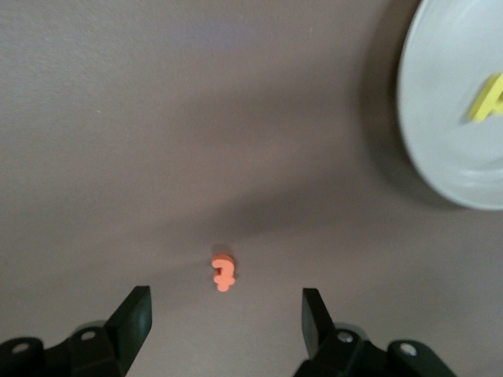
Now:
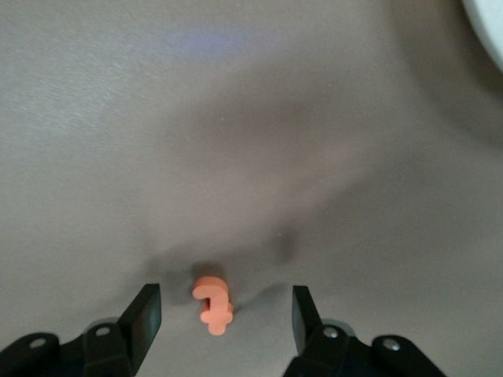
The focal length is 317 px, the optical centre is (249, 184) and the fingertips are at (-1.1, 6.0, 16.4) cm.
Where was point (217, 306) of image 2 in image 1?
[226, 272]
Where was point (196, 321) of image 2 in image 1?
[209, 281]
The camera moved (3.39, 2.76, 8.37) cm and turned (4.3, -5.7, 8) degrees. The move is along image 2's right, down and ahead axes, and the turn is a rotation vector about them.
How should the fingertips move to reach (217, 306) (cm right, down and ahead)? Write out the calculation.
Match in image 1: (226, 272)
Lens distortion: small
Without the rotation = (226, 272) rotated by (-4.3, 5.7, -8) degrees = (272, 298)
Shift in x = 272 − 217 = 55 px
Pixels from centre = 272 − 249 = 23 px
Depth = (focal length × move right − pixels from centre × move ahead) / shift = (317 × 3.39 − 23 × 8.37) / 55 = (1074.63 − 192.51) / 55 = 882.12 / 55 = 16.0 cm
Right of the camera = (x − centre x) × depth / focal length = (217 − 249) × 16.0 / 317 = -1.6 cm
Down from the camera = (y − centre y) × depth / focal length = (306 − 184) × 16.0 / 317 = 6.2 cm
From the fingertips = (right, down, depth) − fingertips = (-1.6, 6.2, 16.0) − (-1.1, 6.0, 16.4) = (-0.5, 0.2, -0.4) cm
Would closing now pinch that exact spot? yes
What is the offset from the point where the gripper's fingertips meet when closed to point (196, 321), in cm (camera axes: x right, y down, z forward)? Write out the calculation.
Match in image 1: (209, 281)
Lens distortion: small
Without the rotation = (209, 281) rotated by (-4.3, 5.7, -8) degrees = (256, 310)
Shift in x = 256 − 196 = 60 px
Pixels from centre = 256 − 249 = 7 px
Depth = (focal length × move right − pixels from centre × move ahead) / shift = (317 × 3.39 − 7 × 8.37) / 60 = (1074.63 − 58.59) / 60 = 1016.04 / 60 = 16.9 cm
Right of the camera = (x − centre x) × depth / focal length = (196 − 249) × 16.9 / 317 = -2.8 cm
Down from the camera = (y − centre y) × depth / focal length = (321 − 184) × 16.9 / 317 = 7.3 cm
From the fingertips = (right, down, depth) − fingertips = (-2.8, 7.3, 16.9) − (-1.1, 6.0, 16.4) = (-1.7, 1.3, 0.5) cm
Would closing now pinch that exact spot? maybe
